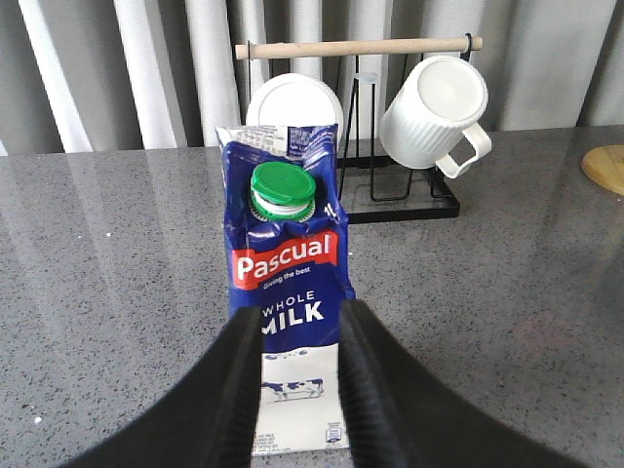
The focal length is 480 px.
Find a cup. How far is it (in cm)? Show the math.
Location: (436, 109)
Edge pixels: (414, 168), (476, 70)
Size in the image = √((476 - 414)² + (168 - 70)²) = 116 px
True size ≈ 11.2 cm
Depth = focal length × true size / size in the image = 480 × 11.2 / 116 = 46.3 cm
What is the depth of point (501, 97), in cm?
71.2
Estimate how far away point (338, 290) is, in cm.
23.9
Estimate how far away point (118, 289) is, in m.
0.434
